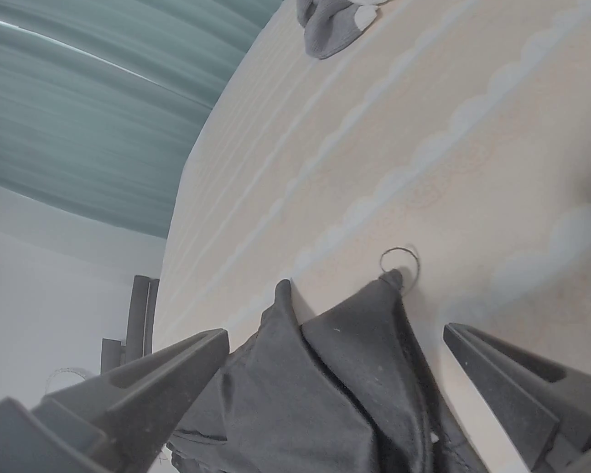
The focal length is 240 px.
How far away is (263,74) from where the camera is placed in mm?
448

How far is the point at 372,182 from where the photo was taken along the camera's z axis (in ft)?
0.464

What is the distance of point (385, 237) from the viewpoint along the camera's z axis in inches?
4.96

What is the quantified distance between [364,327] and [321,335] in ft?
0.097

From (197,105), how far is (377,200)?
1631 mm

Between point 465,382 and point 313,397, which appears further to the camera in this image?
point 313,397

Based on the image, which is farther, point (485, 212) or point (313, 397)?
point (313, 397)

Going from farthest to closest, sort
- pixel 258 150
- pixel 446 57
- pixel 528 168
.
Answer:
1. pixel 258 150
2. pixel 446 57
3. pixel 528 168

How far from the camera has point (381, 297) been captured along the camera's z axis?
0.361 ft

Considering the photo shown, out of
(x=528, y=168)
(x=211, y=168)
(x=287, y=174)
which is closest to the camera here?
(x=528, y=168)

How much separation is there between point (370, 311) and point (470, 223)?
64mm

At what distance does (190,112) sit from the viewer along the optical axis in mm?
1398

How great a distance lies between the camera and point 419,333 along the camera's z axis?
0.325 ft

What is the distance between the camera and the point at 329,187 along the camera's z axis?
0.175 meters

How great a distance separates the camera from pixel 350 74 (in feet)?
0.608

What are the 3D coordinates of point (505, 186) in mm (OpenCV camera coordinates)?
(90, -20, 76)

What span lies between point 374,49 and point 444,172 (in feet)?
0.494

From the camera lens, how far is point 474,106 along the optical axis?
90 mm

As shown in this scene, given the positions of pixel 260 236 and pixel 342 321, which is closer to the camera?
pixel 342 321

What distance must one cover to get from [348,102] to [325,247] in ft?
0.408

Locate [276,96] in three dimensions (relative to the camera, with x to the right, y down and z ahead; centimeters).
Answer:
(-3.5, -21.3, 33.0)

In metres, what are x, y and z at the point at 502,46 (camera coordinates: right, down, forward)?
(0.113, -0.106, 0.075)

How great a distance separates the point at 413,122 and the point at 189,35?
1.513 m
